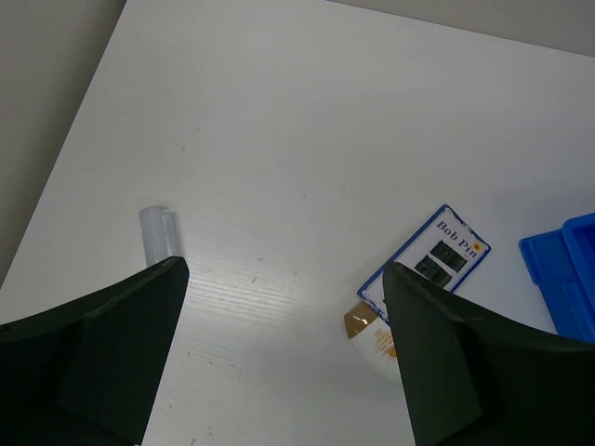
**Question:** From this vantage point, how far off is the point at <480, 145>, in centimeters? Answer in a sentence.
**Answer:** The camera is 48.0 cm from the point at <480, 145>.

**Question:** Camera-to-point at <93, 84> range, in centimeters? Tell me briefly.
**Answer:** About 49.4 cm from the camera.

**Question:** Is the gap between the camera and the point at <273, 361> smaller than 95 cm? True or false?
**Answer:** true

**Question:** The point at <481, 255> vs the point at <444, 321>, which is nearer the lens? Answer in a sentence.
**Answer:** The point at <444, 321> sits closer.

**Question:** Range to the point at <25, 105>, in centimeters? Tell me briefly.
**Answer:** Roughly 45.1 cm.

**Question:** How far is it from the point at <93, 84> over to the point at <444, 321>, in centimeters? Tell me briefly.
**Answer:** 55.7 cm or so.

**Question:** How far off is the point at <542, 110> from whoever took this picture, in centimeters? Tell me briefly.
**Answer:** 49.5 cm or so.

